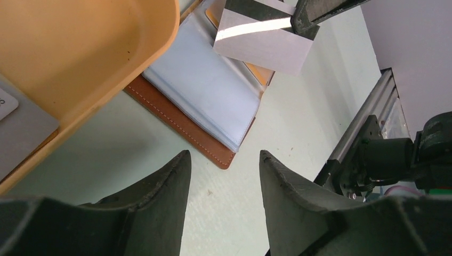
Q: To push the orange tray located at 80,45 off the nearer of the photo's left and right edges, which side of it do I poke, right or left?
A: Right
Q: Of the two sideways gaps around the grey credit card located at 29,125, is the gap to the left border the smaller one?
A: Yes
